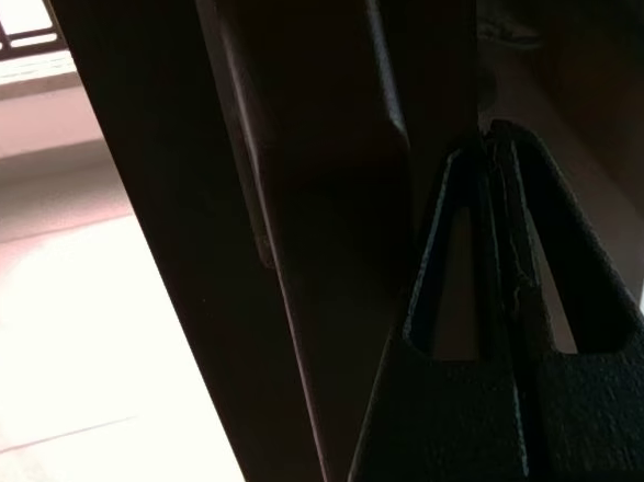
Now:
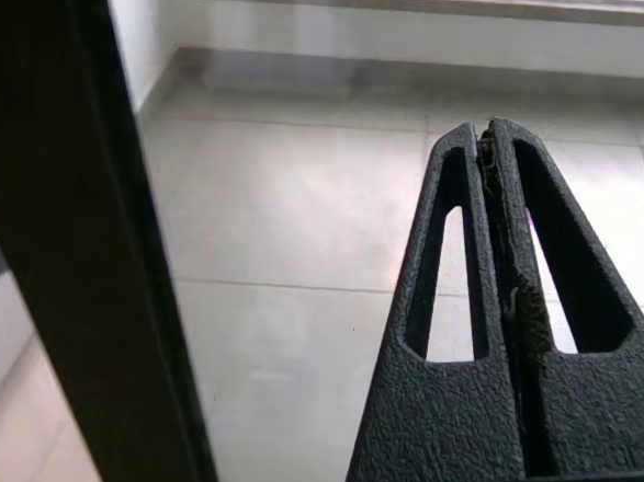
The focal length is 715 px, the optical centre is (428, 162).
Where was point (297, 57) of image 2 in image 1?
[54, 151]
